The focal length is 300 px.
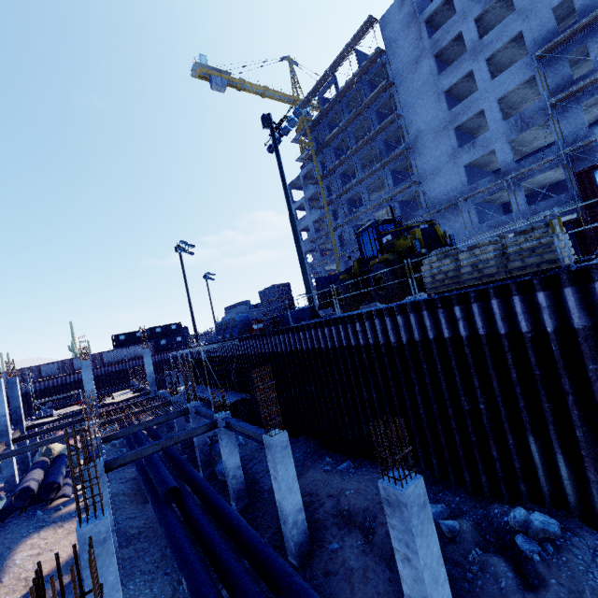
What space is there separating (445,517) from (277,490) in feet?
16.2

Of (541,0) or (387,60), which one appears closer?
(541,0)

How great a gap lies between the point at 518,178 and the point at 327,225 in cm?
2506

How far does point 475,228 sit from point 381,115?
20123 mm

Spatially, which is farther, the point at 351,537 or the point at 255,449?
the point at 255,449

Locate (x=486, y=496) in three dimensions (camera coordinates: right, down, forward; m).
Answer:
(5.44, 5.74, 8.69)

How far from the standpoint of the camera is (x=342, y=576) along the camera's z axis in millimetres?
8227

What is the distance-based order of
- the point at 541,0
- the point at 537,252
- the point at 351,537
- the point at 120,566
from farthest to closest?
the point at 541,0, the point at 120,566, the point at 351,537, the point at 537,252

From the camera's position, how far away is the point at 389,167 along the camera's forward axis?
36750 millimetres

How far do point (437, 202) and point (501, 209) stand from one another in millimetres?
8425

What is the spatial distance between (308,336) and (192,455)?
13.5 meters

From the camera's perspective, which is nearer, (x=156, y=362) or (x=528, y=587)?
(x=528, y=587)

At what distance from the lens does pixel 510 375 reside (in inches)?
306

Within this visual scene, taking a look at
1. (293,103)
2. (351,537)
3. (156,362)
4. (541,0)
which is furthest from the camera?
(293,103)

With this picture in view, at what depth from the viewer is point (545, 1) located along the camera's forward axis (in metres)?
23.5

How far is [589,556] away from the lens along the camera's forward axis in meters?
6.20

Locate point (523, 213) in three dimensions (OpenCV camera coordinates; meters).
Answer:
(19.95, -7.59, 26.55)

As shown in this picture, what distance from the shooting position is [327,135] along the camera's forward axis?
44.3 m

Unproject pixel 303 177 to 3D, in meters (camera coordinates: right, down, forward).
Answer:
(0.71, -20.37, 50.34)

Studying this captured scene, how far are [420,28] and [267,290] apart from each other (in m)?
33.9

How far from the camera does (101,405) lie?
27.5 m

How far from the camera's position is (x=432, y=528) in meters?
5.65

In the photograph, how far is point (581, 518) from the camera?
700cm
